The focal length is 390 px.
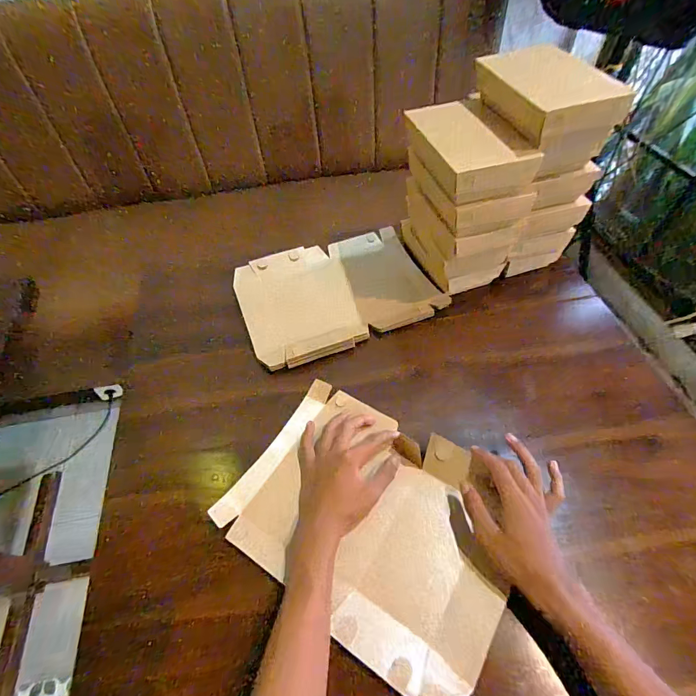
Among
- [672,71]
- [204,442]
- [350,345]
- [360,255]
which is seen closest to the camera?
[204,442]

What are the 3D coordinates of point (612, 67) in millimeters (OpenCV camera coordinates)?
(686, -727, 1064)

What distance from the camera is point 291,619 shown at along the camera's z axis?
0.354m

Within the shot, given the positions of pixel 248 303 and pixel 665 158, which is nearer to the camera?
pixel 248 303

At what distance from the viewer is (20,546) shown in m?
1.128

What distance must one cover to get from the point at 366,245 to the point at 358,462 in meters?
0.449

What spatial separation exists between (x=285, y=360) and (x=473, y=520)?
0.333 metres

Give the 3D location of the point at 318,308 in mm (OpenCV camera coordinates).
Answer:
(-51, -64, 651)

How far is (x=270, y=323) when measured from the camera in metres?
0.633

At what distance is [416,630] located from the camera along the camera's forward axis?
1.297 feet

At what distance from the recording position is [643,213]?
146.6 cm

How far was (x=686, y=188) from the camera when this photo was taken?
1.324 metres

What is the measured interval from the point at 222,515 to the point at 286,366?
0.743 feet

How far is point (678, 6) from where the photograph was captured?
2.987 ft

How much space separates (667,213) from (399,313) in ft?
4.282

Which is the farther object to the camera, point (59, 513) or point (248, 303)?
point (59, 513)

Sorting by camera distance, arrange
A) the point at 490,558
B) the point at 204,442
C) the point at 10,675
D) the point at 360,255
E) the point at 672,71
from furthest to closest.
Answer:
the point at 672,71 → the point at 10,675 → the point at 360,255 → the point at 204,442 → the point at 490,558

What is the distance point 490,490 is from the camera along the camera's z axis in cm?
45.8

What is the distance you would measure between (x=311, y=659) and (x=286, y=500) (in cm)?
17.7

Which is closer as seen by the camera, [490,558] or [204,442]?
[490,558]

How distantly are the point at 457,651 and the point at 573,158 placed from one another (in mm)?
595

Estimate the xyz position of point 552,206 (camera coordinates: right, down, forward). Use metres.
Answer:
(0.291, -0.201, 0.576)

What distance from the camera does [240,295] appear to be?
0.693m
